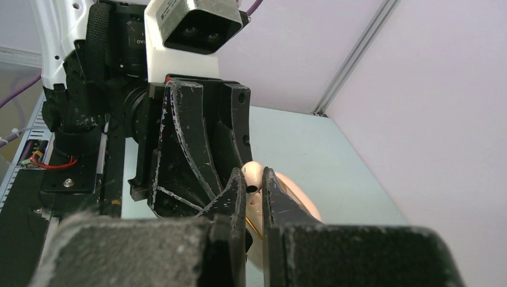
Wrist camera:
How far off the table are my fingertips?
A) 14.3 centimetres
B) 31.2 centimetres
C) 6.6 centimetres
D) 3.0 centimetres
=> B)
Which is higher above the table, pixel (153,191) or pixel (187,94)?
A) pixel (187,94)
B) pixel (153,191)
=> A)
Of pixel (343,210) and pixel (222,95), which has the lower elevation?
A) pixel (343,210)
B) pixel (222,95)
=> A)
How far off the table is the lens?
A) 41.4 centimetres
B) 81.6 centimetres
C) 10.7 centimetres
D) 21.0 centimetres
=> A)
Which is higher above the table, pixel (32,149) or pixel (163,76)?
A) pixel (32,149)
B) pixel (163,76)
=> B)
